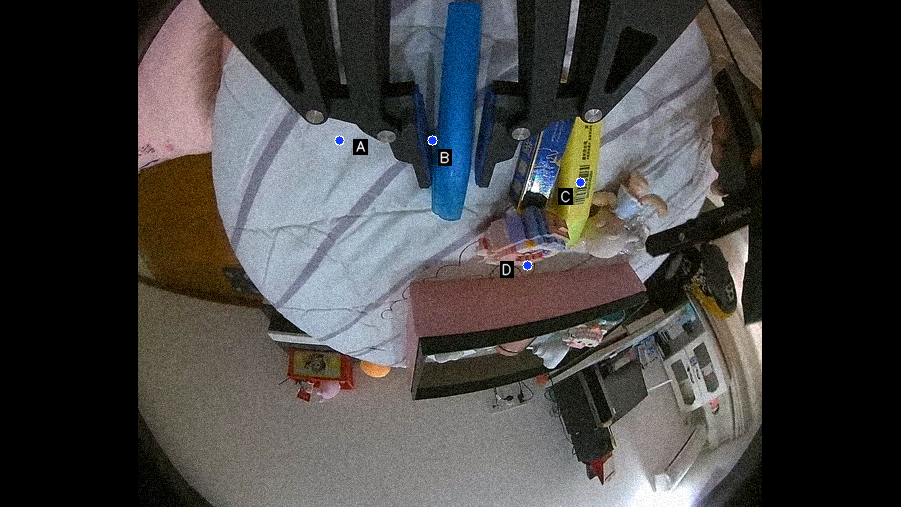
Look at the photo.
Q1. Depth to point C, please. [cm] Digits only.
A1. 12.9

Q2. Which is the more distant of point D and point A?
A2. point D

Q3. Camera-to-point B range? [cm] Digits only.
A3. 10.4

